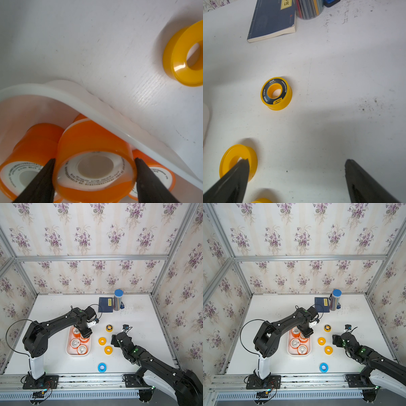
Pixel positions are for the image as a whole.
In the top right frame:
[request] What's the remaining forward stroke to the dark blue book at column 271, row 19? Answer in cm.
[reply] roughly 29.0 centimetres
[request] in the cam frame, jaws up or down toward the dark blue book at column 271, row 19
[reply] up
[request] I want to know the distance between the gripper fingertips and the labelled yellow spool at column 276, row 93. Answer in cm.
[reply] roughly 13.9 centimetres
